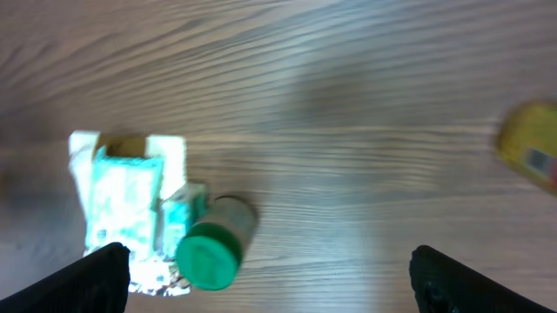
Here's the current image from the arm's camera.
| breadth of the green lid | 6.1 centimeters |
| the green lid distance from viewpoint | 27.1 centimeters |
